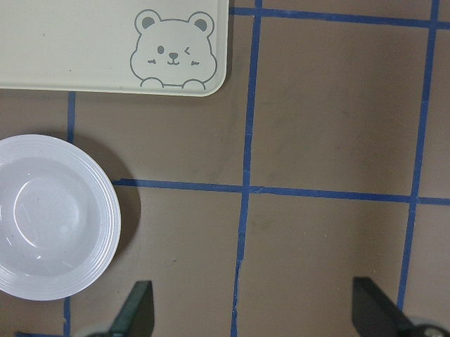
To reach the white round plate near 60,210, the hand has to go left.
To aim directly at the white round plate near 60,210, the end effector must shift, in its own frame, down.
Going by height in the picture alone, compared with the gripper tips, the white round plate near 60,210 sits higher.
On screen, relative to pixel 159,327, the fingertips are higher.
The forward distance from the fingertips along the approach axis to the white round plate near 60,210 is 29.0 cm.
